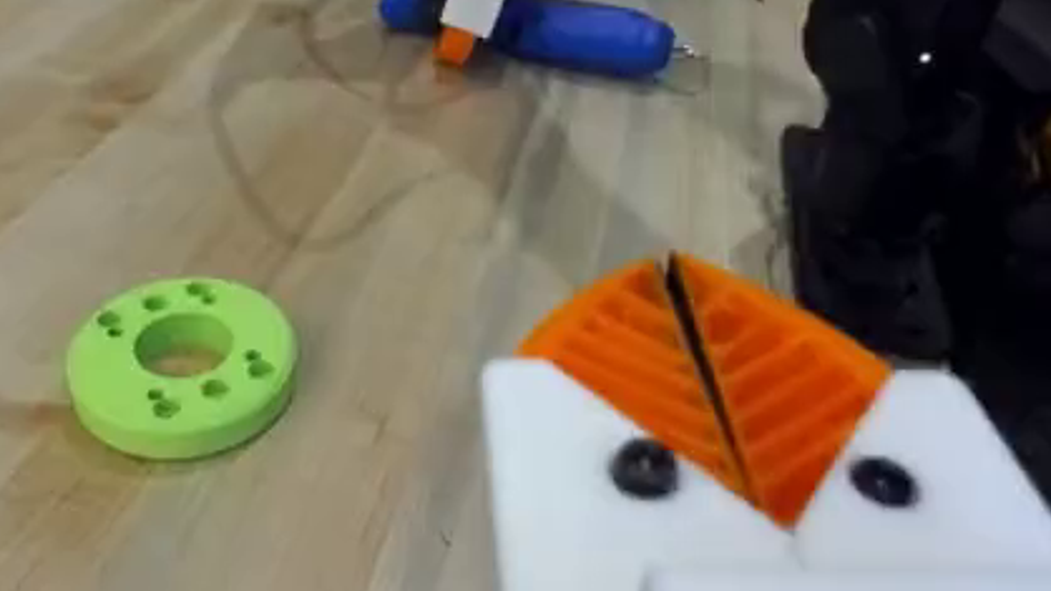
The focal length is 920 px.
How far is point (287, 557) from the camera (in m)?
0.315
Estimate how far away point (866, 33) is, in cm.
40.5
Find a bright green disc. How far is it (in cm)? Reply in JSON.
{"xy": [182, 355], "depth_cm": 37.9}
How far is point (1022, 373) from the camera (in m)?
1.523
